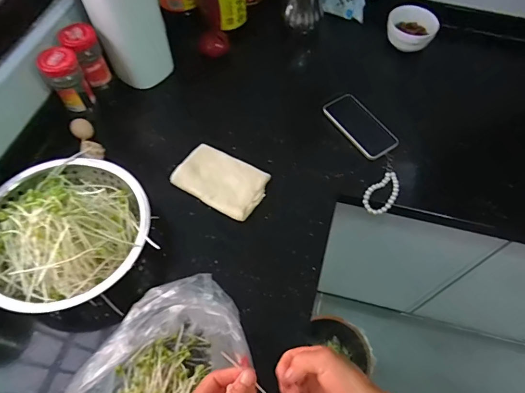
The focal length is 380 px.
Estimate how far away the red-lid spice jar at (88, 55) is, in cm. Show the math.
Edge pixels: (65, 26), (108, 85)
True size ≈ 14.7 cm
Size in pixels = sqrt((108 - 65)^2 + (85 - 26)^2) = 73 px
Depth = focal length * true size / size in pixels = 380 * 14.7 / 73 = 76.5 cm
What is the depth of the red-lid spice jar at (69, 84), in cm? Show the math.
Edge pixels: (50, 47), (81, 114)
True size ≈ 14.3 cm
Size in pixels = sqrt((81 - 50)^2 + (114 - 47)^2) = 74 px
Depth = focal length * true size / size in pixels = 380 * 14.3 / 74 = 73.4 cm
